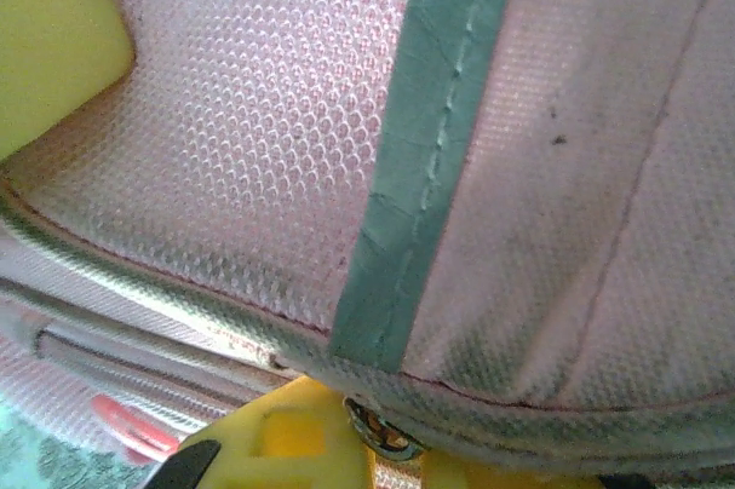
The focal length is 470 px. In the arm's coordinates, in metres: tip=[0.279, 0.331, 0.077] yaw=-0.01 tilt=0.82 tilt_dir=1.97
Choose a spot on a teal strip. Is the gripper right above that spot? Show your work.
Teal strip: at (423, 149)
Going straight down, the gripper lands at: (395, 387)
Error right in the picture ~ 0.019 m
Error up in the picture ~ 0.034 m
Picture right, in the arm's axes = (cos(yaw), sin(yaw)) = (cos(-0.01), sin(-0.01)) = (1.000, -0.010)
Picture up, in the arm's axes = (-sin(yaw), cos(yaw)) = (0.010, 1.000)
Move = error right * picture right + error up * picture up = 0.019 * (1.000, -0.010) + 0.034 * (0.010, 1.000) = (0.019, 0.034) m
New position = tip + move = (0.279, 0.331) + (0.019, 0.034) = (0.298, 0.365) m
Length of the move = sqrt(0.019**2 + 0.034**2) = 0.039 m
Lined up (within 0.02 m)? 0.039 >= 0.02, so no
